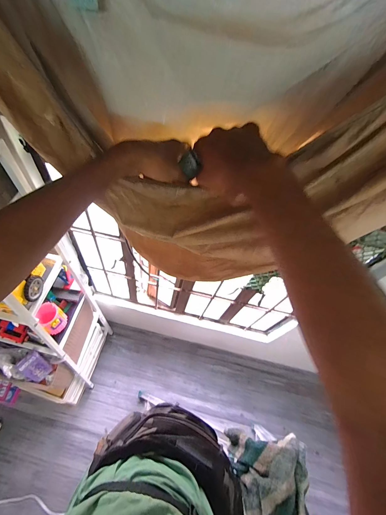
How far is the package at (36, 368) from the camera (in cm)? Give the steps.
Endpoints: (23, 357), (45, 379)
Real span ≈ 12.7 cm
Span in the image = √((45 - 23)² + (379 - 357)²) = 31 px
Focal length ≈ 240 px
Distance = focal length · real span / span in the image = 240 · 12.7 / 31 = 98.3 cm
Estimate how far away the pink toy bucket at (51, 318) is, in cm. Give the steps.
Endpoints: (40, 305), (63, 330)
Real span ≈ 13.5 cm
Span in the image = √((63 - 40)² + (330 - 305)²) = 34 px
Distance = focal length · real span / span in the image = 240 · 13.5 / 34 = 95.3 cm
